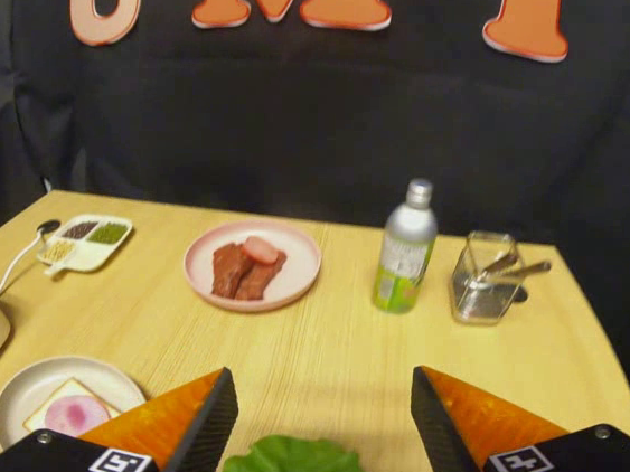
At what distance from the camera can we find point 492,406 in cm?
10.2

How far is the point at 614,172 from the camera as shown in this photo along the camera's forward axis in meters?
0.513

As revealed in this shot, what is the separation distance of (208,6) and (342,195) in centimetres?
49.5

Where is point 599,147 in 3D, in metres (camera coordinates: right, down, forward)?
(0.514, -0.182, 0.500)

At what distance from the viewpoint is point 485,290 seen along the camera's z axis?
15.76 inches

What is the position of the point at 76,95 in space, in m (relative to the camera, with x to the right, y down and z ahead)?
(-0.631, -0.415, 0.748)

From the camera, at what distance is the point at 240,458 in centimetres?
26.3

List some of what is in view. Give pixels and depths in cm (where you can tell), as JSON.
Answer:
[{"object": "green-labelled bottle", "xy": [404, 261], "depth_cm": 40.2}, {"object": "divided condiment dish", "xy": [87, 242], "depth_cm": 55.4}, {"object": "white plate", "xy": [33, 392]}, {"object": "wooden table", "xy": [328, 357], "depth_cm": 39.6}, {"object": "spoon", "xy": [24, 252], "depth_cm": 49.2}]

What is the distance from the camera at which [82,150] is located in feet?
2.847

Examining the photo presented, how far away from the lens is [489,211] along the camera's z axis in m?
0.639

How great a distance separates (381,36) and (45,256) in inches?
27.45

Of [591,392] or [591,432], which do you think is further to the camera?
[591,392]

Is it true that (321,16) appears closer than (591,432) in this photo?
No

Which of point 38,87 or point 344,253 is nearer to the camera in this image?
point 344,253

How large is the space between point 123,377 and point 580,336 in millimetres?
572

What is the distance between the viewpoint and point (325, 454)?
0.265 meters

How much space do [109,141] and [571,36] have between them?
3.391ft

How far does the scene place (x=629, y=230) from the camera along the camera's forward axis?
0.563 metres
